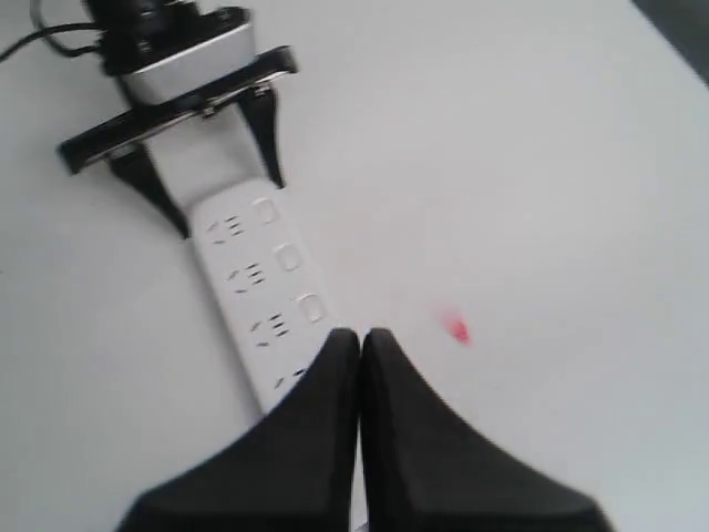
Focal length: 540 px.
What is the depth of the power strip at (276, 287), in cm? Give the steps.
True size ≈ 7.1 cm
Opposite edges: (221, 311), (315, 272)
Apparent size = √((315 - 221)² + (311 - 272)²) = 102 px
Distance from the camera = focal length × true size / apparent size = 540 × 7.1 / 102 = 37.6 cm
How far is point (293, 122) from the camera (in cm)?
46.9
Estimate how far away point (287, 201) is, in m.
0.441
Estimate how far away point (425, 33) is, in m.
0.498
